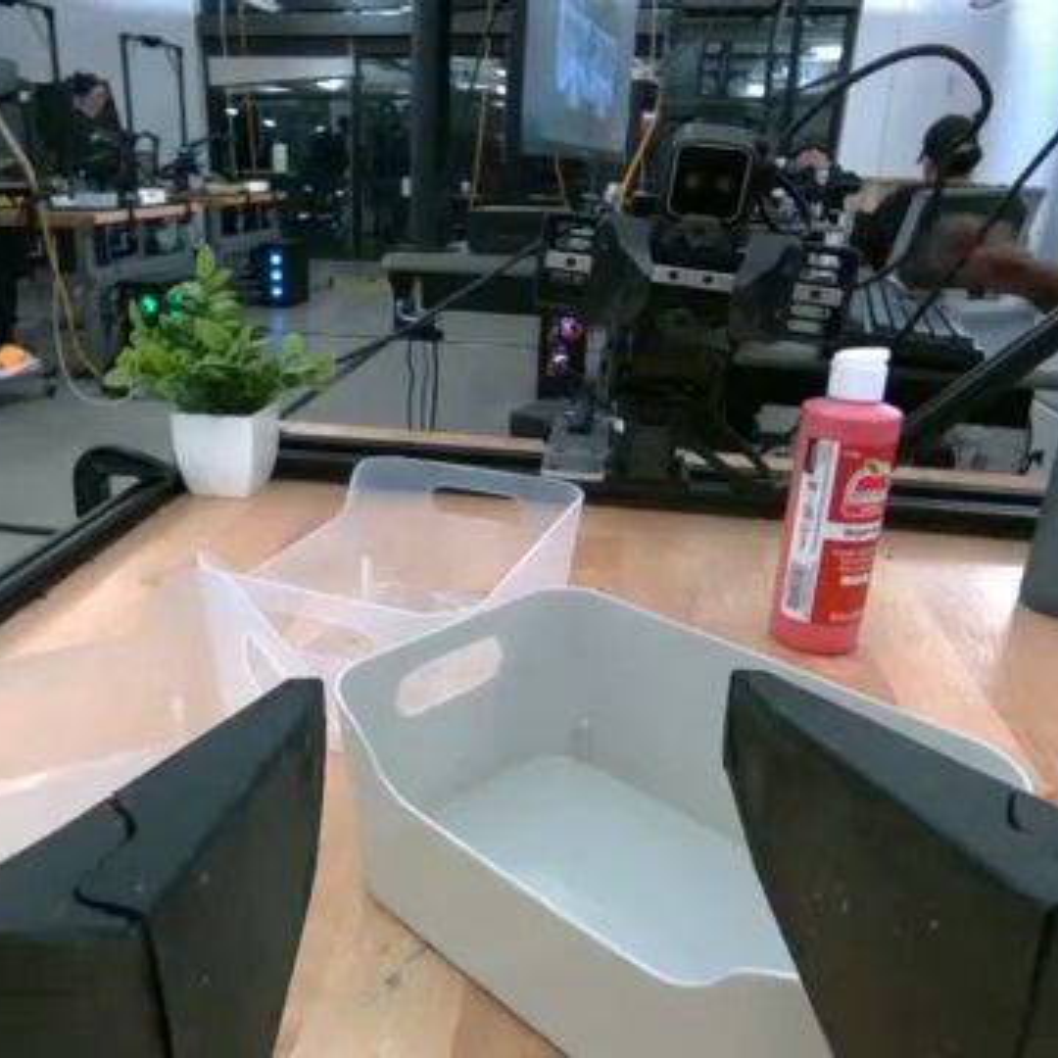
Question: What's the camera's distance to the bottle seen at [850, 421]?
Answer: Its depth is about 0.480 metres.

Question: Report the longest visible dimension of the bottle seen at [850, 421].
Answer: It's about 0.162 metres long.

